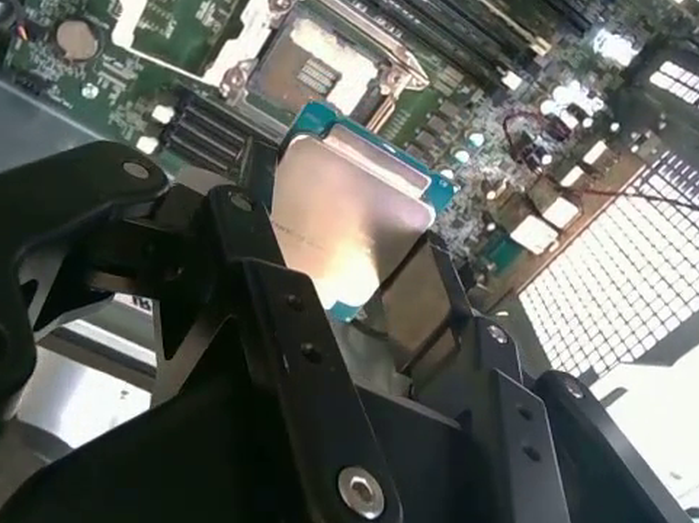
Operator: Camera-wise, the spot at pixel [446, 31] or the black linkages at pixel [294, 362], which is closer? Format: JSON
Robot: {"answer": "black linkages at pixel [294, 362]"}
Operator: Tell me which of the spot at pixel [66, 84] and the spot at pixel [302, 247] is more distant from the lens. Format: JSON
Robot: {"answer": "spot at pixel [66, 84]"}
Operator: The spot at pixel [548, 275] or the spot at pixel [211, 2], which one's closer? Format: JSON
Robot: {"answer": "spot at pixel [211, 2]"}
